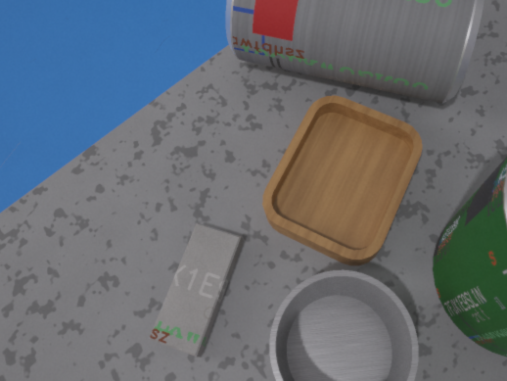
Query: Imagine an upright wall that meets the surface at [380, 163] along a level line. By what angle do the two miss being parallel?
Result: Approx. 90°.
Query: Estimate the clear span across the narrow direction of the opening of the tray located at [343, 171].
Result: Approx. 54 mm.
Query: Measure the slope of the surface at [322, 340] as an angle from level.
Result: Approx. 0°.
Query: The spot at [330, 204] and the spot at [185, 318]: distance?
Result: Approx. 89 mm.
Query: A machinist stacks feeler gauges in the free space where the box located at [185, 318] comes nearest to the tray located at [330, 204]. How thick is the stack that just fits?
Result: Approx. 16 mm.
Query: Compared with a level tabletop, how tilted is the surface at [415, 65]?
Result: Approx. 65°.
